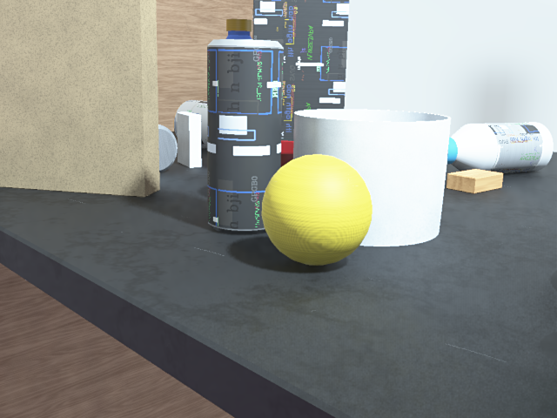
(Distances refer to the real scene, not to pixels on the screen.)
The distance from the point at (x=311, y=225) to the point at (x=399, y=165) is 9.7 cm.
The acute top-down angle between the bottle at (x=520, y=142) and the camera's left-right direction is 24°.
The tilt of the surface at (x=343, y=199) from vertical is 24°.
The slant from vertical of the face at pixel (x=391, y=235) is 2°.
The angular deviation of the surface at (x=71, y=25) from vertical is 0°.
